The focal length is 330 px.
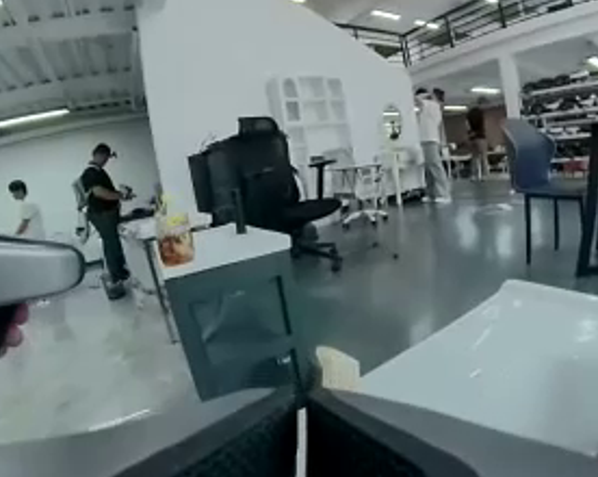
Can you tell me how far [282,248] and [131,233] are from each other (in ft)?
7.107

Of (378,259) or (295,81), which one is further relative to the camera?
(295,81)

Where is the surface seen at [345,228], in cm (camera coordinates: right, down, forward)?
(50.1, -10.5, 348.9)

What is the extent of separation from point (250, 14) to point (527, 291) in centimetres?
435.0

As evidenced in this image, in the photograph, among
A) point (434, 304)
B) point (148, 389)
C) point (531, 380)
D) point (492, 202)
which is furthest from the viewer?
point (492, 202)

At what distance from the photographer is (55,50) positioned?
9.763 feet

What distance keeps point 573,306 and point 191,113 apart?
339.1cm

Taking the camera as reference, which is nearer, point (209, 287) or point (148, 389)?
point (209, 287)

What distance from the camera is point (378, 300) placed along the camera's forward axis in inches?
64.11

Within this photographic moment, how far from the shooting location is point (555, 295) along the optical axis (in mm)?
355

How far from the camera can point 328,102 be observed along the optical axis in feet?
13.483

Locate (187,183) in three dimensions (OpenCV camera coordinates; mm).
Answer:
(-1035, -510, 2930)

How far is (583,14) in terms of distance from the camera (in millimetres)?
3358

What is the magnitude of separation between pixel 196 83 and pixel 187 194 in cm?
121.5

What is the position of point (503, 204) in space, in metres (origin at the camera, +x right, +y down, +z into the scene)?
(2.263, -0.368, 3.247)

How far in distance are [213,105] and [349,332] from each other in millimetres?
2875

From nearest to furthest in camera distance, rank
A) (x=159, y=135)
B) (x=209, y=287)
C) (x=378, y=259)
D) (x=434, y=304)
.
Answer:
(x=209, y=287) < (x=434, y=304) < (x=378, y=259) < (x=159, y=135)

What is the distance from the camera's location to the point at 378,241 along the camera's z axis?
276.0cm

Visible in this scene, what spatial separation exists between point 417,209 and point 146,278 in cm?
316.9

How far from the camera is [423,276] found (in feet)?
5.940

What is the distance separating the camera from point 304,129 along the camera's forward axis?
3949 millimetres

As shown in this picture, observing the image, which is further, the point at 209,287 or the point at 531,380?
the point at 209,287

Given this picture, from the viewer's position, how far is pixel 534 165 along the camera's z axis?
1.547 meters
